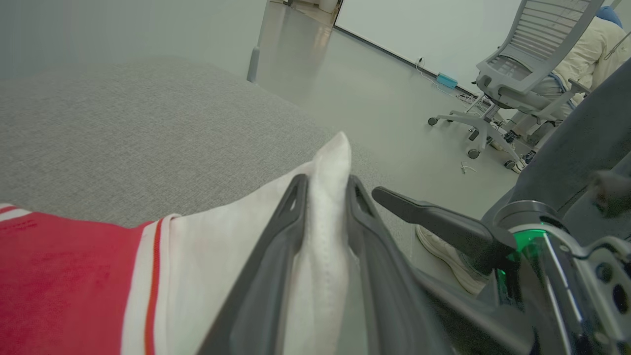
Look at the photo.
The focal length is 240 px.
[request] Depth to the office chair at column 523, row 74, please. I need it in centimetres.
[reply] approximately 143.3 cm
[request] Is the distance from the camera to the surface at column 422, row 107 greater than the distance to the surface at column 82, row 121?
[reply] yes
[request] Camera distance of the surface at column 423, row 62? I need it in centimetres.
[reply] approximately 322.9 cm
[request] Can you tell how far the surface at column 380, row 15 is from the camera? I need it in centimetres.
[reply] approximately 312.7 cm
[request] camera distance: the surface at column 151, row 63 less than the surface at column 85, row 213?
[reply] no
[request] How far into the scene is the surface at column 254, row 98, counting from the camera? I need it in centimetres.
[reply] approximately 38.4 cm
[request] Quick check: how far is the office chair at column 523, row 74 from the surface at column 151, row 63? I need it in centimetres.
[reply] approximately 191.6 cm
